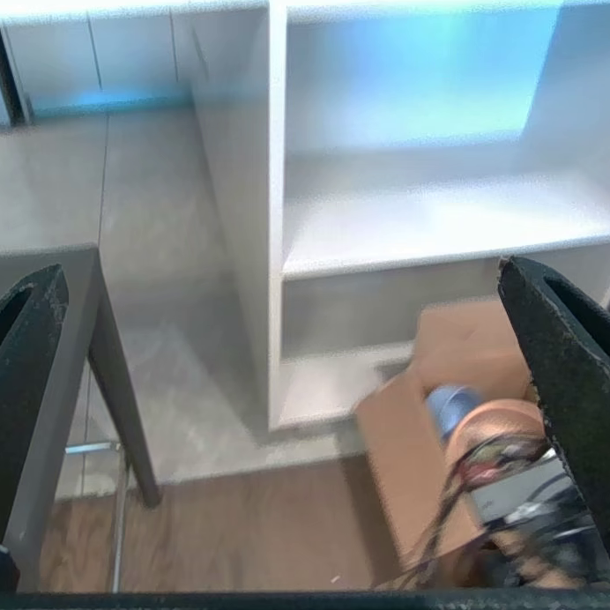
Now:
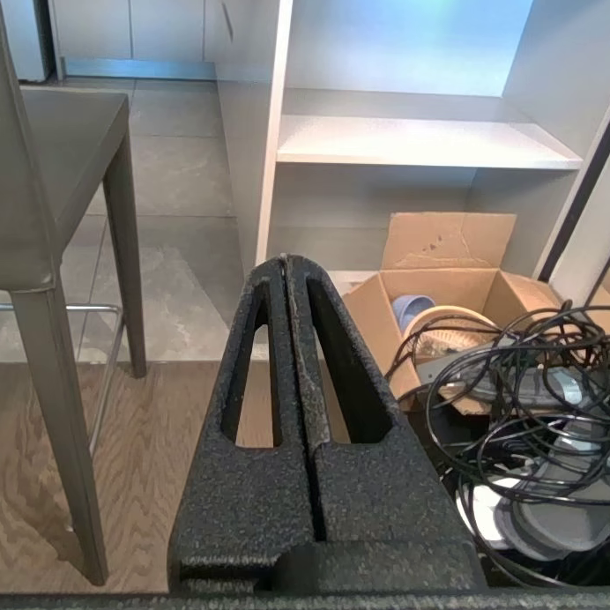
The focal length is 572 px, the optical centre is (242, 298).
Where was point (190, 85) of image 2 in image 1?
[167, 111]
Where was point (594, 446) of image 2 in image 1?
out of view
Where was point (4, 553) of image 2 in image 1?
out of view
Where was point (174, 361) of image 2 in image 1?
[189, 480]
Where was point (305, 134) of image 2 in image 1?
[310, 235]
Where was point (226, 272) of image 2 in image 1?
[233, 352]
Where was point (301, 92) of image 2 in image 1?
[298, 161]
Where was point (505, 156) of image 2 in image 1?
[546, 232]
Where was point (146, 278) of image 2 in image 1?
[146, 370]
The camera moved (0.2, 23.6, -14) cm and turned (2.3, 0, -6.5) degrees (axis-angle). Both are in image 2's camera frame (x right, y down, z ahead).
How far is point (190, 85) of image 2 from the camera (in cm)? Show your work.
Match in image 1: (167, 111)
Lens distortion: small
Without the rotation = (167, 111) rotated by (-2.3, 0, 6.5) degrees = (188, 129)
Disparity in y = 129 − 85 = 44 px
Pixels from centre = 129 − 298 = -169 px
Depth = (focal length × move down − pixels from centre × move ahead) / disparity = (572 × 23.6 − (-169) × (-14)) / 44 = (13499.2 − 2366) / 44 = 11133.2 / 44 = 253.0 cm
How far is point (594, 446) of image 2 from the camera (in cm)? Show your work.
Match in image 1: out of view, so can't triangulate
Depth ≈ 66.7 cm
